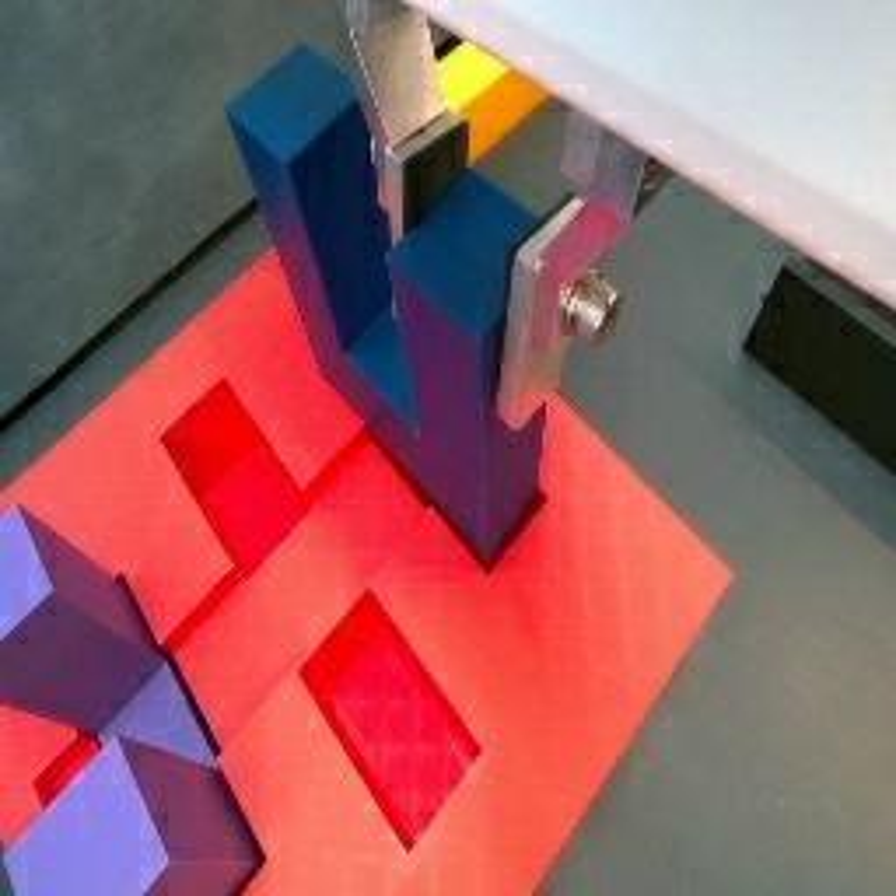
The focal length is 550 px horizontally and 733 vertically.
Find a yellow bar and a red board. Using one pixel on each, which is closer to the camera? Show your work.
Yellow bar: at (481, 89), depth ≈ 33.8 cm
Red board: at (530, 677), depth ≈ 19.0 cm
Depths: 19.0 < 33.8
Closer to the camera: red board
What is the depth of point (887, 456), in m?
0.262
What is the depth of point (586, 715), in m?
0.184
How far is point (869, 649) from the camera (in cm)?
23.5
